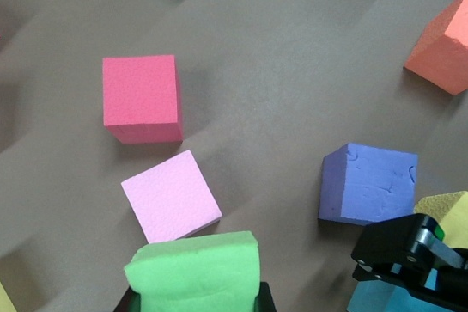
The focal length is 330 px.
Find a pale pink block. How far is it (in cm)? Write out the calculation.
Position in the image: (173, 204)
Edges: (137, 217), (205, 184)
Apparent size = √((205 - 137)² + (217 - 184)²) = 76 px
Physical size ≈ 5.8 cm
Distance from the camera = focal length × physical size / apparent size = 330 × 5.8 / 76 = 25.2 cm
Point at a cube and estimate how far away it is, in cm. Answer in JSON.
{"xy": [452, 54], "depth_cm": 30.5}
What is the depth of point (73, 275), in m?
0.307
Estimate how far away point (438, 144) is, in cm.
33.8
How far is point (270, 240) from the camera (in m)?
0.317
